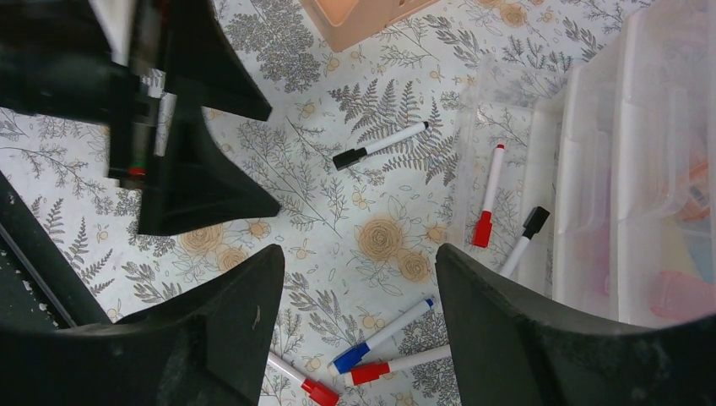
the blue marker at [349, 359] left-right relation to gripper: left
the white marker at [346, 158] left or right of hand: left
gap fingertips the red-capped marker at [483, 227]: 226 mm
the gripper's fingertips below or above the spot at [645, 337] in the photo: above
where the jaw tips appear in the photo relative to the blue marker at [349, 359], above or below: above
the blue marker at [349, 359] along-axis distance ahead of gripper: 22 mm
